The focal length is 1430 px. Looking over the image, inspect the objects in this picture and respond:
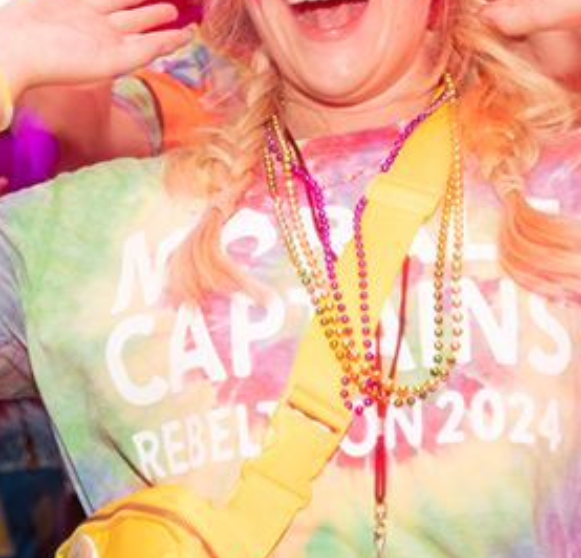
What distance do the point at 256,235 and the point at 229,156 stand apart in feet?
0.38

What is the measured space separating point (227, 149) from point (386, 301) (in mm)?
279

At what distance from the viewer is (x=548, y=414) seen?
138cm

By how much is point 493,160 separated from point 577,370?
9.8 inches

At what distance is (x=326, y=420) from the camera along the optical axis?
4.47 ft

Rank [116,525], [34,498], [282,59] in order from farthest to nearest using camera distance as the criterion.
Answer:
[34,498] > [282,59] > [116,525]

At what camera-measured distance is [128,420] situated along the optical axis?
142 centimetres

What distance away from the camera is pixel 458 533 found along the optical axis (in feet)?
4.41

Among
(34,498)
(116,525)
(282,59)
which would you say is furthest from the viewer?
(34,498)

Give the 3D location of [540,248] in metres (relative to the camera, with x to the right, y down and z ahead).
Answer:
(0.24, -0.03, 1.41)

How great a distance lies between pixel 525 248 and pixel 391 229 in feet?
0.45

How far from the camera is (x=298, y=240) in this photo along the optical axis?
4.90 feet

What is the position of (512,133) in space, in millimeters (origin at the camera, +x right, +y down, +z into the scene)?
(232, -153, 1525)

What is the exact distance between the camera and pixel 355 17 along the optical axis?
1.59 metres

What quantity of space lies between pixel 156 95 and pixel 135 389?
0.90m

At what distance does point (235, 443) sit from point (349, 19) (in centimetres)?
51

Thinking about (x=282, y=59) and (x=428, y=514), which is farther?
(x=282, y=59)

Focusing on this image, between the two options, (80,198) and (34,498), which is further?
(34,498)

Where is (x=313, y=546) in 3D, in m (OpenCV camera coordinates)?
(0.02, 0.25, 1.36)

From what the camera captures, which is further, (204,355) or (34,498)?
(34,498)

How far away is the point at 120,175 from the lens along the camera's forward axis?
62.0 inches

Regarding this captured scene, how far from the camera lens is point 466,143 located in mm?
1550

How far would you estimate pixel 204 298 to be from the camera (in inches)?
56.9
